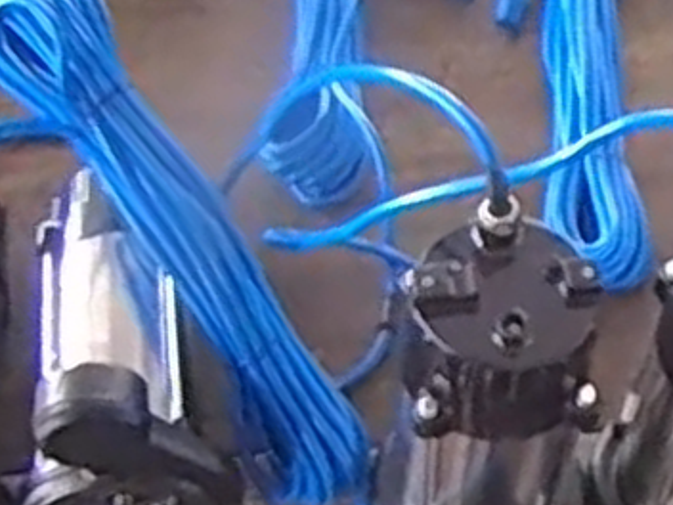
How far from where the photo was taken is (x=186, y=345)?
2.553ft

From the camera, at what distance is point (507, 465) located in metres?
0.725

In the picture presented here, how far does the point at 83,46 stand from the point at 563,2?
376 millimetres

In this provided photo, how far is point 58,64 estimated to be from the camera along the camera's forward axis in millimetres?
765

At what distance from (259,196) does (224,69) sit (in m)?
0.136

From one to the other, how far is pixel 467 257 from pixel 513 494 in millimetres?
173

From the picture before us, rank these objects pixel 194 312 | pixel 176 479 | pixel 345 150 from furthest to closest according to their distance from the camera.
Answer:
pixel 345 150, pixel 194 312, pixel 176 479

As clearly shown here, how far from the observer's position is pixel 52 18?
0.755 metres

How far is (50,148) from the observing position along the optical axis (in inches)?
36.43

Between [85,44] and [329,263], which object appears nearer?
[85,44]

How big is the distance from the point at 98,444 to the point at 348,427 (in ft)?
0.520

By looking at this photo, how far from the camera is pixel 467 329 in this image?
609 mm

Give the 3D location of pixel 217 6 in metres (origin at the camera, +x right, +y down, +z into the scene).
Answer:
(-0.091, -0.187, 1.018)

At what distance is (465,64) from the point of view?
39.10 inches

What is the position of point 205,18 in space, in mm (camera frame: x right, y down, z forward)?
(-99, -177, 1010)

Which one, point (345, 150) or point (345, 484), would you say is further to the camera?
point (345, 150)

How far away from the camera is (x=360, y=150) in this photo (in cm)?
91.5

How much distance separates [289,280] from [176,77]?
0.608ft

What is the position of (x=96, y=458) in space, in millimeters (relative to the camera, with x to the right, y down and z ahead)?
(-122, 104, 680)

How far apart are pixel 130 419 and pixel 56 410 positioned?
36mm

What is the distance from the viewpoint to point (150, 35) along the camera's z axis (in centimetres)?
100.0

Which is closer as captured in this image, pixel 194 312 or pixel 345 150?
pixel 194 312

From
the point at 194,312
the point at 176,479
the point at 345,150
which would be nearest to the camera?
the point at 176,479
